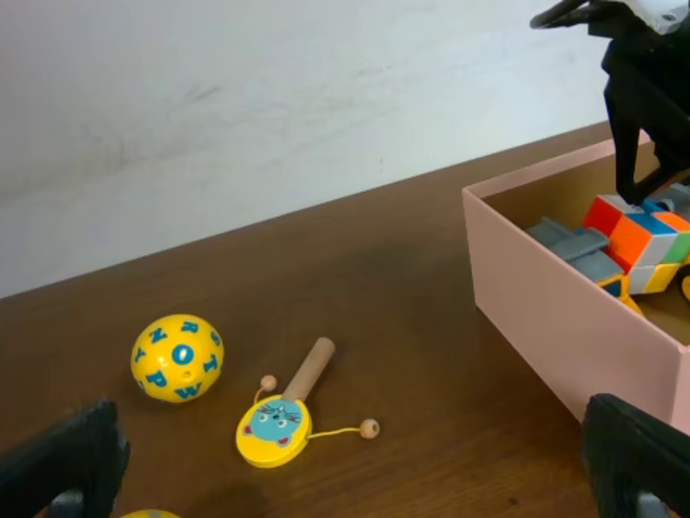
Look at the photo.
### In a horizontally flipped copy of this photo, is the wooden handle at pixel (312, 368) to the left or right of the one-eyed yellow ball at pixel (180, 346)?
Left

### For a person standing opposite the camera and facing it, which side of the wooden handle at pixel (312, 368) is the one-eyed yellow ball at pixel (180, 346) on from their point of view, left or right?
Right

